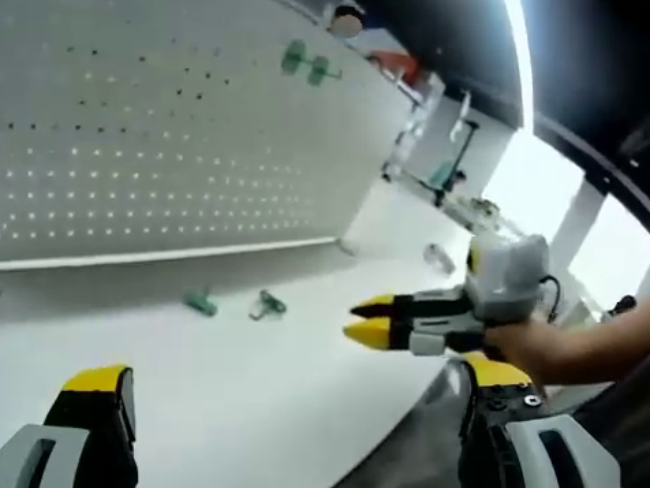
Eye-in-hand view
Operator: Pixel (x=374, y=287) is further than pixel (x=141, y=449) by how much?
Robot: ~42.7 centimetres
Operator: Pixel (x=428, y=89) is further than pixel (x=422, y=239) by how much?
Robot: ~325.1 centimetres
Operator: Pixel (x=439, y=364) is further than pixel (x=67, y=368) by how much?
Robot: ~28.1 centimetres
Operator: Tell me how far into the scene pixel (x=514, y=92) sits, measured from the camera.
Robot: ~336.2 centimetres
